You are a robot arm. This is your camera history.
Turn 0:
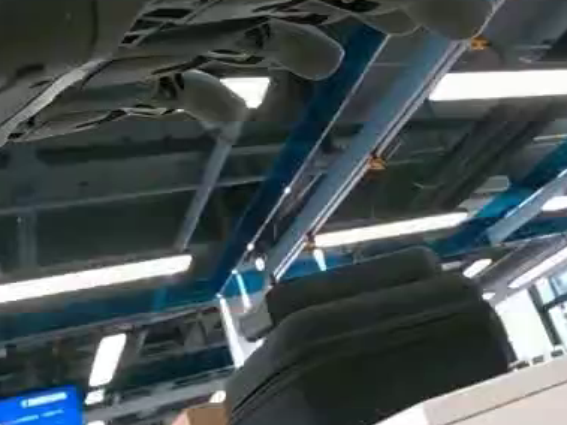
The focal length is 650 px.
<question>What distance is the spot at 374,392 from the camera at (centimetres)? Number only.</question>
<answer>49.7</answer>
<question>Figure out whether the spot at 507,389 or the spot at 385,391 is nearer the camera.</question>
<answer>spot at 507,389</answer>
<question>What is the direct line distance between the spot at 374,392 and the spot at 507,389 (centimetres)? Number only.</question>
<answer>13.9</answer>
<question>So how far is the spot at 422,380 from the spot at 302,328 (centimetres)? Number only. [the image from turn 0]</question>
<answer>10.6</answer>
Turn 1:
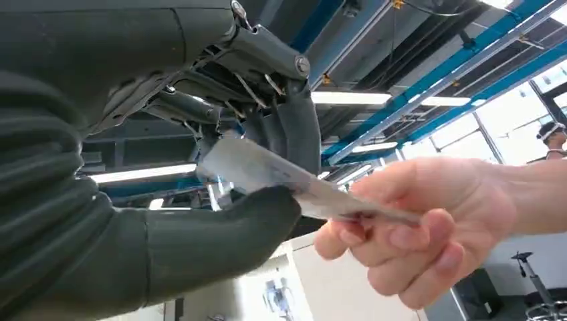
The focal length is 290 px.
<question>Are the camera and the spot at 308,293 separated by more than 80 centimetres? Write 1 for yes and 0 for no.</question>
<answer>0</answer>
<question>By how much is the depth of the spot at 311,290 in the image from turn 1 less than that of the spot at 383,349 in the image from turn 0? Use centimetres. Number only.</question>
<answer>10.4</answer>
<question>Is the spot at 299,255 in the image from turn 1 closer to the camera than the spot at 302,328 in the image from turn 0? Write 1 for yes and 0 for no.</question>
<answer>1</answer>
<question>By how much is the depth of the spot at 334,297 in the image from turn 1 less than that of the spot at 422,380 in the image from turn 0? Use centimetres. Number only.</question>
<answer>8.8</answer>
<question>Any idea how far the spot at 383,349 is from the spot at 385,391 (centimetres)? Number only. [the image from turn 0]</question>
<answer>3.4</answer>
